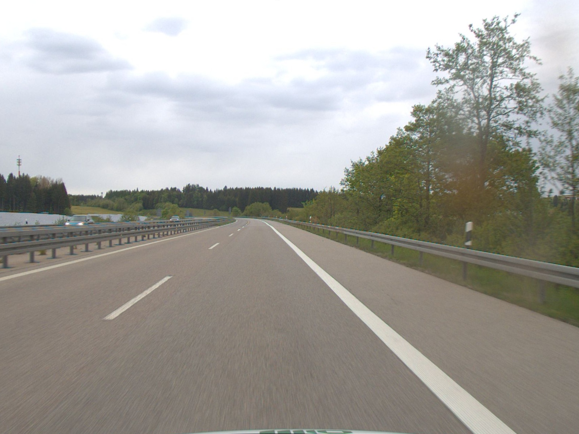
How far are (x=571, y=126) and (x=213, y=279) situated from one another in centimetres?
1339

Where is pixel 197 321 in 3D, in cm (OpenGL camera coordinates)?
(-134, -145, -847)

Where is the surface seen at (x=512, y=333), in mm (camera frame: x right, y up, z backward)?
(2996, -1498, -7923)

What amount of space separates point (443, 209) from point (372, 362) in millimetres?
35802

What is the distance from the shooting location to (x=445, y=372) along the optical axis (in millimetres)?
5876

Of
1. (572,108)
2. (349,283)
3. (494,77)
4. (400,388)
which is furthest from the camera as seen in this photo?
(494,77)

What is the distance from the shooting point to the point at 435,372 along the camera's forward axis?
587 cm

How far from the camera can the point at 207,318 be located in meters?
8.70

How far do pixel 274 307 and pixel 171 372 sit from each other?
431 cm

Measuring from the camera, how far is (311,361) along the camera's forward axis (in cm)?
624

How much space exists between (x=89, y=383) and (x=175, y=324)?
2.84 meters

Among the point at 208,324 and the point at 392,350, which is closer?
the point at 392,350

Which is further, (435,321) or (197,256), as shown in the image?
(197,256)

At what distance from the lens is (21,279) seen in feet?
44.2

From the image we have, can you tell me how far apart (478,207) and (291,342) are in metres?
26.1

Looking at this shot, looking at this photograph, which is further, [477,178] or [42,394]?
[477,178]

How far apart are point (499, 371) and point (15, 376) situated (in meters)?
4.73

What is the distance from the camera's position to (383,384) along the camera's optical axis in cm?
540

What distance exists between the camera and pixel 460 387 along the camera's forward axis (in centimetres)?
538

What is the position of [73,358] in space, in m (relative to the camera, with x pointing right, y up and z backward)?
(-2.29, -1.43, -6.15)

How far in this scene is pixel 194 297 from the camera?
11.0 m

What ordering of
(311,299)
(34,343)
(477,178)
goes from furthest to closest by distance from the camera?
(477,178), (311,299), (34,343)

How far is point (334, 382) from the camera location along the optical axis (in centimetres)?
545
